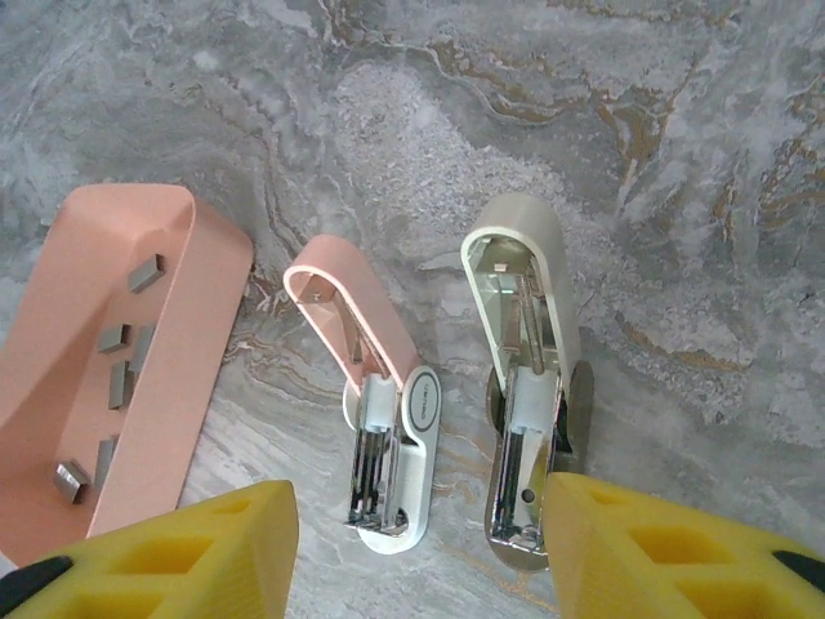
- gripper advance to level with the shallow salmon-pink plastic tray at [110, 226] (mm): 230
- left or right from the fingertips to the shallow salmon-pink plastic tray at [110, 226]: left
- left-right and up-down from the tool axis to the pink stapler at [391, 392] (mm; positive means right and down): -9, 29
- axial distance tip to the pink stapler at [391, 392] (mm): 78
